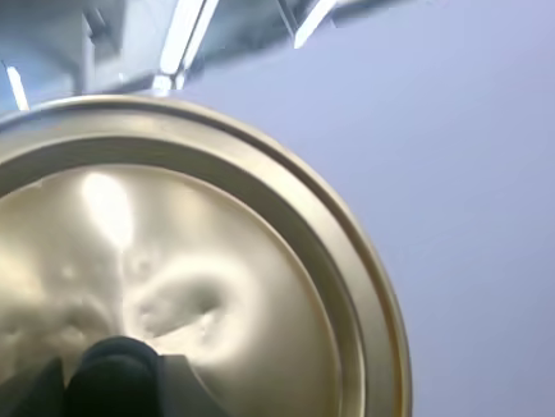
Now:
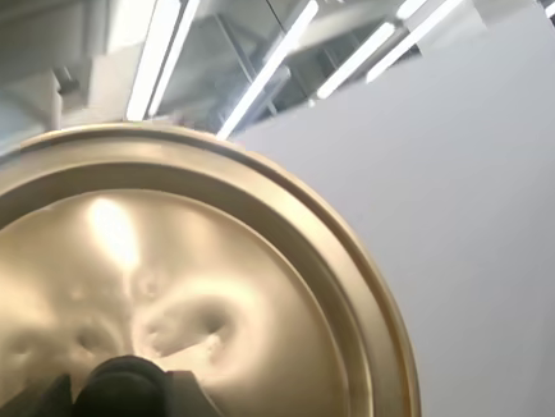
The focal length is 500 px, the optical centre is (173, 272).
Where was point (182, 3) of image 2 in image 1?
out of view
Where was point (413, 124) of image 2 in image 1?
[535, 32]
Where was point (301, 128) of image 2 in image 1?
[390, 30]
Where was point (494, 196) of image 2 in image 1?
out of view
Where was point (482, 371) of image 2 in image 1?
out of view
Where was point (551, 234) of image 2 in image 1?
out of view
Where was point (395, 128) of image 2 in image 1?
[511, 36]
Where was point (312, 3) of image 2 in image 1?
out of view
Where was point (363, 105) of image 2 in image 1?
[472, 4]
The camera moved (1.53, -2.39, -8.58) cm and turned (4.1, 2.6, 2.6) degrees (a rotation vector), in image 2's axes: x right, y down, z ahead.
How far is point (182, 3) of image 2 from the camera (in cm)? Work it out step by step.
Same point in image 1: out of view, so can't triangulate
Estimated depth ≈ 216.7 cm
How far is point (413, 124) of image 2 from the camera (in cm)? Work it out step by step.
Same point in image 1: (535, 32)
Lens distortion: small
With the camera's turn undone = (535, 32) rotated by (-4.1, -2.6, -2.6) degrees = (481, 66)
Disparity in x = 481 - 413 = 68 px
Pixels from centre = 481 - 173 = 308 px
Depth = (focal length · move right - pixels from centre · move ahead) / disparity = (500 · 1.53 - 308 · (-8.58)) / 68 = (765 - (-2642.64)) / 68 = 3407.64 / 68 = 50.1 cm
